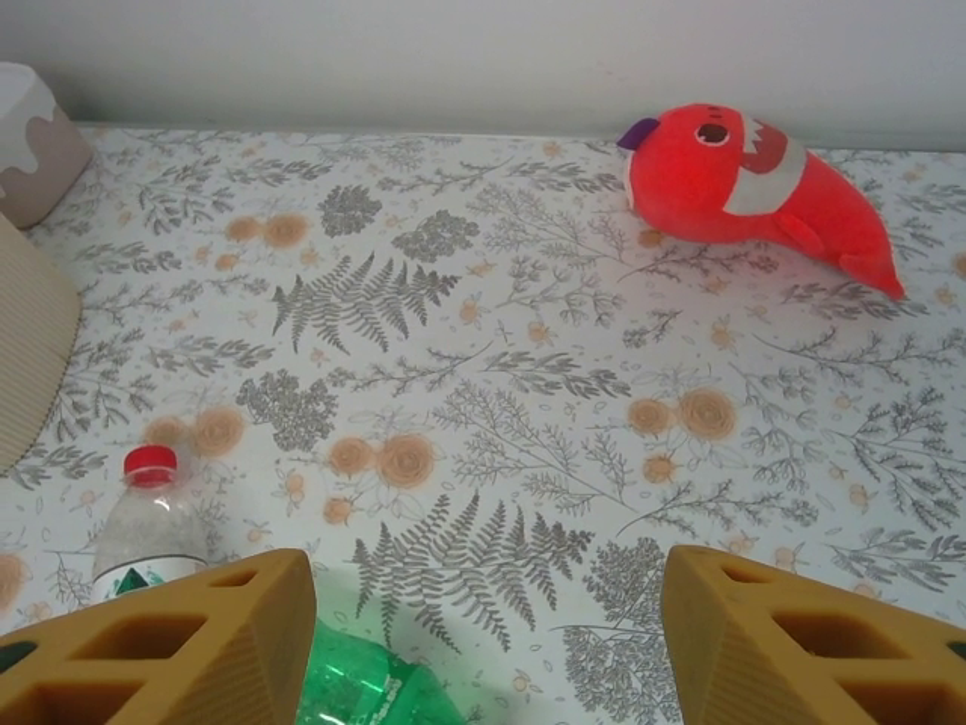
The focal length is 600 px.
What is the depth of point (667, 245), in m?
0.496
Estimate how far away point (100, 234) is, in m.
0.549
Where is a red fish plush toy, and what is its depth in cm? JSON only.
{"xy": [716, 177], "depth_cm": 41.3}
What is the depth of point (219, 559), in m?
0.397
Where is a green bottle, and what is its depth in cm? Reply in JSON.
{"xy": [356, 683], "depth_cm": 30.7}
